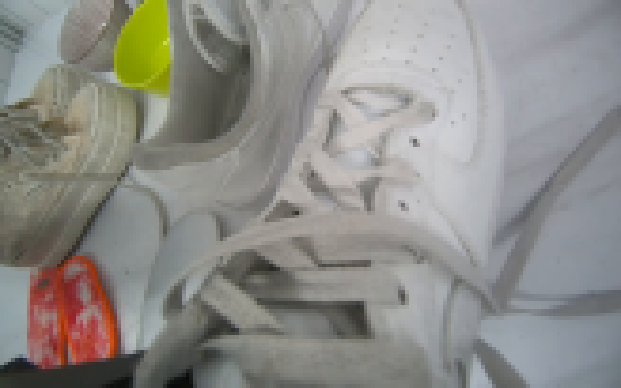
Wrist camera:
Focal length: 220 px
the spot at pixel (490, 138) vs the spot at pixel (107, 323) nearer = The spot at pixel (490, 138)
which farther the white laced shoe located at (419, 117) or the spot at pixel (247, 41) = The spot at pixel (247, 41)
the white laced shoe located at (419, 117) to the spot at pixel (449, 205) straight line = 3.3 cm
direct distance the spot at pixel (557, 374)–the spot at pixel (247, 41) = 26.6 cm
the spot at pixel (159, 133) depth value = 15.1 cm
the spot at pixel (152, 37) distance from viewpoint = 27.6 cm
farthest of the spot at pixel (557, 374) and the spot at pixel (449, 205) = The spot at pixel (557, 374)
